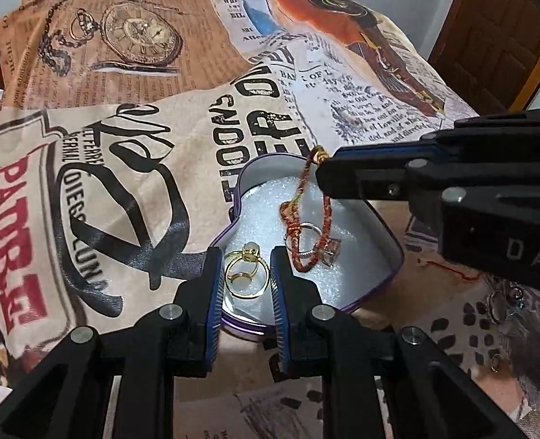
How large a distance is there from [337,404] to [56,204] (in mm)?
174

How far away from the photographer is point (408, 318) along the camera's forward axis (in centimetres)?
14.1

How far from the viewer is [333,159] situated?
0.393 ft

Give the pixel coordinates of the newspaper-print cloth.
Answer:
(152, 161)

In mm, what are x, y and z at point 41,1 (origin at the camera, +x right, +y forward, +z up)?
(-328, 235, 302)

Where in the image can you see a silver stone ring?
[318,240]

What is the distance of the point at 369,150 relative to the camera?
0.116 meters

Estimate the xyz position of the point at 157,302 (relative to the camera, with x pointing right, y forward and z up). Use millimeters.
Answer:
(-59, 147, -46)

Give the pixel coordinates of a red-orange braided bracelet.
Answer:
(327, 219)

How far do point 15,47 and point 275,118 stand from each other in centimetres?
37.4

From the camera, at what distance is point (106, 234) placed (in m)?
0.148

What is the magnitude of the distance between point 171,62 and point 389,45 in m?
0.404

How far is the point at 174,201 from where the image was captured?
174mm

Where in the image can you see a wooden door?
(488,41)

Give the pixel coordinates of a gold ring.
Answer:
[246, 283]

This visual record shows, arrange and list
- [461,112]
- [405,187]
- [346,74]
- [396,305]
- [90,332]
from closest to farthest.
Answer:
[90,332] < [405,187] < [396,305] < [346,74] < [461,112]

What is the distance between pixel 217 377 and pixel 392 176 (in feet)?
0.401

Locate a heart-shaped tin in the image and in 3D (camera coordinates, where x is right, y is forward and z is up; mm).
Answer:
(263, 173), at (-4, 167, 26)

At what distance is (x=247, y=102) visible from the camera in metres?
0.228

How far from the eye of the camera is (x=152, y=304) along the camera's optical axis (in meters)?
0.146

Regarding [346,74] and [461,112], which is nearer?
[346,74]

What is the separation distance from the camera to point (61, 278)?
128 mm

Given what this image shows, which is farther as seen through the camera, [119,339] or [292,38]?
[292,38]
